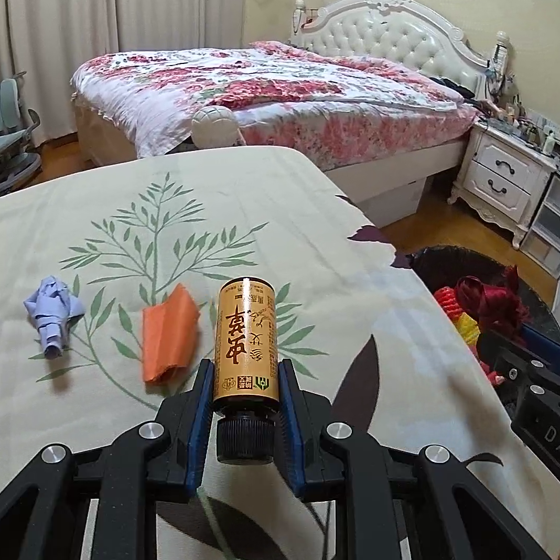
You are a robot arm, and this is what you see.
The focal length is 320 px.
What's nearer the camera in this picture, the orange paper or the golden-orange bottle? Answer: Closer: the golden-orange bottle
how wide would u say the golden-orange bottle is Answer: 0.022 metres wide.
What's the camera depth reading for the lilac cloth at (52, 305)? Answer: About 0.179 metres from the camera.
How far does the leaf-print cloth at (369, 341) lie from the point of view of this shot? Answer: Estimated at 0.197 metres.
